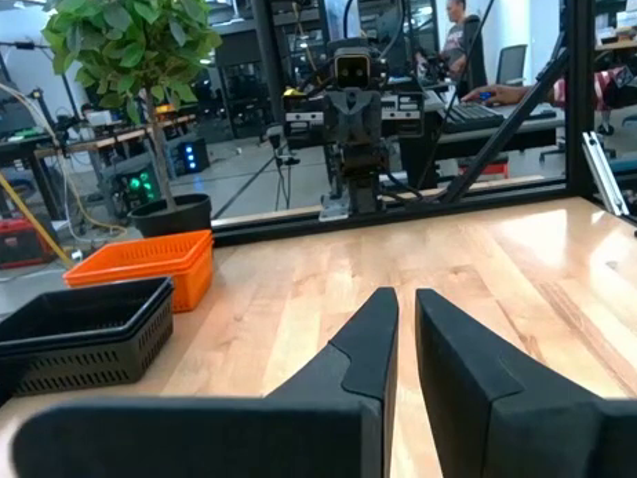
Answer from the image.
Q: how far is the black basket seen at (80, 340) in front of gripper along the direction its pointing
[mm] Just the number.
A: 242
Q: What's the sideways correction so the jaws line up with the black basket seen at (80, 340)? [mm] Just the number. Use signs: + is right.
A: -263
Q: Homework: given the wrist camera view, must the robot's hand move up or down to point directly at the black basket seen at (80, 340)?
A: down
